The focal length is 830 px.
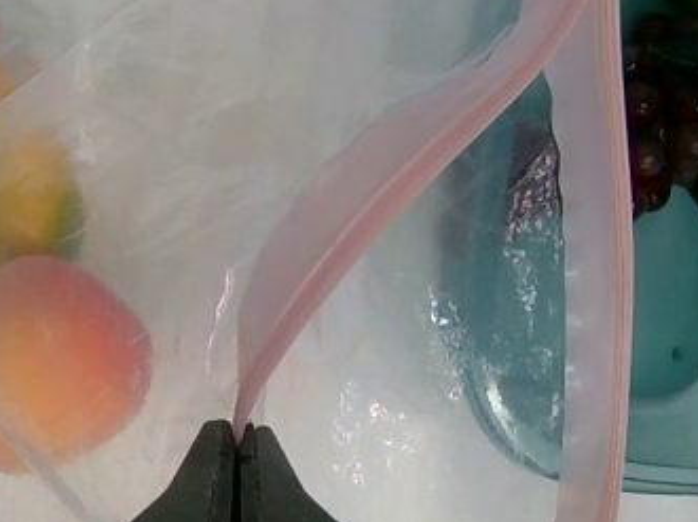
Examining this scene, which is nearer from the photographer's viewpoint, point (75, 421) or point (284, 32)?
point (75, 421)

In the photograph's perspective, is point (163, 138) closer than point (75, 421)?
No

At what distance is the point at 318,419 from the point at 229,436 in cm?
30.1

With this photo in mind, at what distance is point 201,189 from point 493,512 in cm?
24.0

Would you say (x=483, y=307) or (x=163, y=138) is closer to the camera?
(x=163, y=138)

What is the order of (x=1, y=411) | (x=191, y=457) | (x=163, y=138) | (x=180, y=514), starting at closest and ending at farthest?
(x=180, y=514) < (x=191, y=457) < (x=1, y=411) < (x=163, y=138)

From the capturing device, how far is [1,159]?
14.27 inches

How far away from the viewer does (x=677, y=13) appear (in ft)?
1.537

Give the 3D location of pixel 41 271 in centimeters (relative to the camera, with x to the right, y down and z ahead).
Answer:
(-12.9, 0.4, 33.5)

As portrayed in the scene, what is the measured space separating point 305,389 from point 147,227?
117 mm

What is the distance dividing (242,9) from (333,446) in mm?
228

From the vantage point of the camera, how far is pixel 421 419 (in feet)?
1.467

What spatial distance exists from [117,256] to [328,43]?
15.5 centimetres

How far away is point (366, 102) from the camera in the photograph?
1.426 feet

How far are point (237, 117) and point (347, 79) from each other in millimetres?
61

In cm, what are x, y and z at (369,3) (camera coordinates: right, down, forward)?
(0.9, -13.2, 44.0)

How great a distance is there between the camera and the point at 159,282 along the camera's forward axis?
390mm

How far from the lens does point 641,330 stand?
496mm

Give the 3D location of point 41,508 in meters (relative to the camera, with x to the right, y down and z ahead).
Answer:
(-0.144, 0.116, 0.365)

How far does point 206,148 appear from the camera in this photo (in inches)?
16.15

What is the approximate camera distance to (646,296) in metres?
0.497

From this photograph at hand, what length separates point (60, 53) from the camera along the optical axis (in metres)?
0.382

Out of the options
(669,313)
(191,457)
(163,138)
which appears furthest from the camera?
(669,313)
